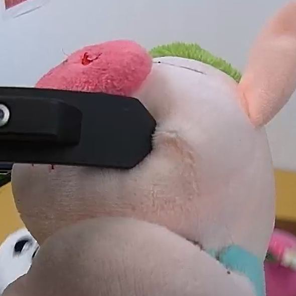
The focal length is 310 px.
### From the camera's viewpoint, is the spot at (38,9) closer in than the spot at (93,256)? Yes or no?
no

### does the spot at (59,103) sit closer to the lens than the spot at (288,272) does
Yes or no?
yes

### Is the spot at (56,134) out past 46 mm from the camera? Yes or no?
yes

